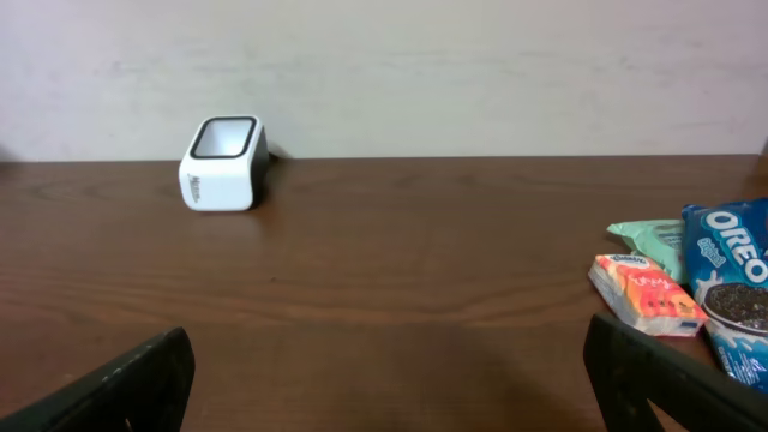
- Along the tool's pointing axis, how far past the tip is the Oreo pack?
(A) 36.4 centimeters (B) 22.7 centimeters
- (B) 22.7 centimeters
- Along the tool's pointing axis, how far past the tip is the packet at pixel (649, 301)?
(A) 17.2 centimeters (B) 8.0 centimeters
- (A) 17.2 centimeters
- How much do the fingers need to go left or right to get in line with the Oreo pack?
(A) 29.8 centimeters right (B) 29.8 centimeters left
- (A) 29.8 centimeters right
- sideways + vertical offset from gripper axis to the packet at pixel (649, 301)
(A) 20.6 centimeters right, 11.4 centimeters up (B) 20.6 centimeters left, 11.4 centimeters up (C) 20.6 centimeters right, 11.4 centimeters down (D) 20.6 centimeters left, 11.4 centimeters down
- (C) 20.6 centimeters right, 11.4 centimeters down
